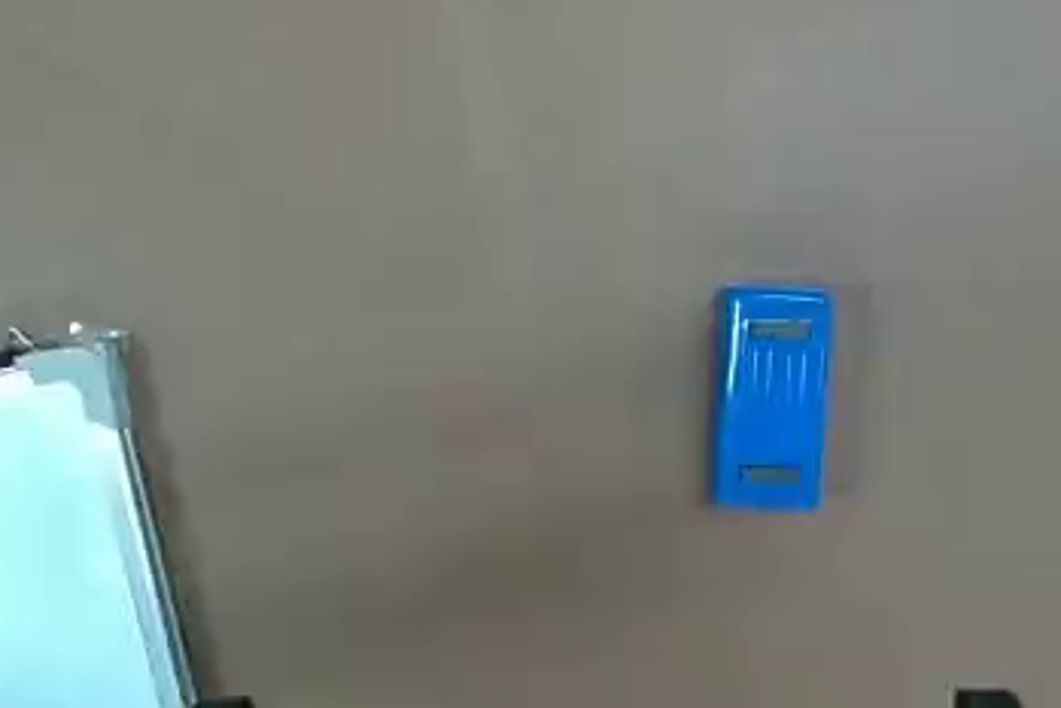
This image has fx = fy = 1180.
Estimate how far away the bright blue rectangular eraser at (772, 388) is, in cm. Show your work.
True size ≈ 10.7 cm
Edges: (768, 510), (776, 291)
Size in the image = √((776 − 768)² + (510 − 291)²) = 219 px
Distance from the camera = focal length × true size / size in the image = 1180 × 10.7 / 219 = 57.7 cm
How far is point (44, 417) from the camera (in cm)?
60.3
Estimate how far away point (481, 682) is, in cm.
61.9
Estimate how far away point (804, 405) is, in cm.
56.7
